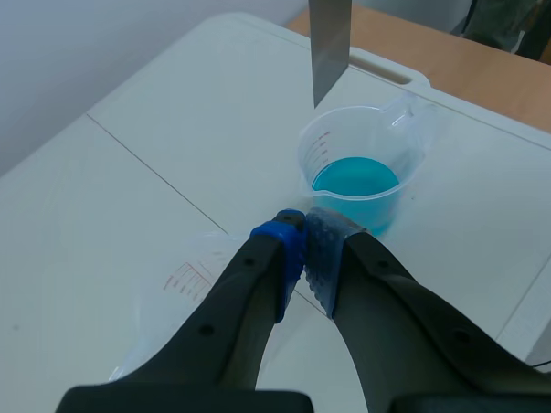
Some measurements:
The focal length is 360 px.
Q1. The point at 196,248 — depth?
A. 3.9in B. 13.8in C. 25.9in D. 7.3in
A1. B. 13.8in

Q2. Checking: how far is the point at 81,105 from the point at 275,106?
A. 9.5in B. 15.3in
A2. B. 15.3in

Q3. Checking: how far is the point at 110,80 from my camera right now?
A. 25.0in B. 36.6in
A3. A. 25.0in

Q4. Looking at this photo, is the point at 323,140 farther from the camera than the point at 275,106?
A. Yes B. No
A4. B. No

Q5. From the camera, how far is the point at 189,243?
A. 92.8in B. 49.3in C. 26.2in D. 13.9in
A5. D. 13.9in

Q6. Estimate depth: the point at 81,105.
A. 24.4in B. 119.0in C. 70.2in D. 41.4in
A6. A. 24.4in

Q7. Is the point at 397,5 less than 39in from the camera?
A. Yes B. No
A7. B. No

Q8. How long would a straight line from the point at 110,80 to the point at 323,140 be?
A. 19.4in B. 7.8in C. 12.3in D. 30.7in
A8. A. 19.4in

